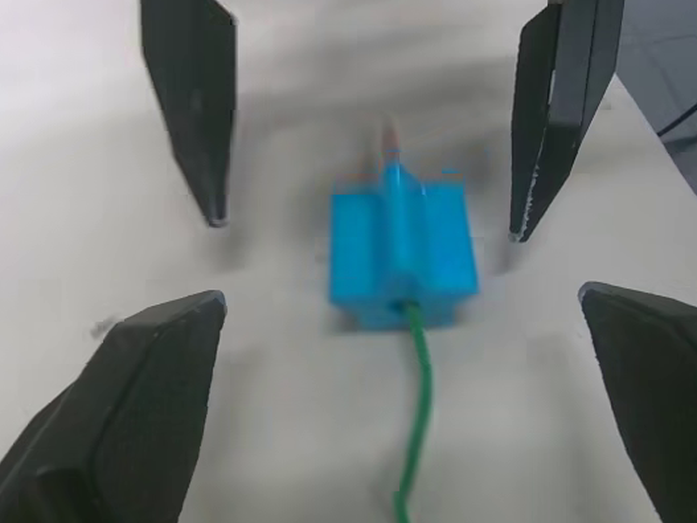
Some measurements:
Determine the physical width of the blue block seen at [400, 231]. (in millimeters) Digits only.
33
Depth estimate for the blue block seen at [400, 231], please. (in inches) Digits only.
4.5
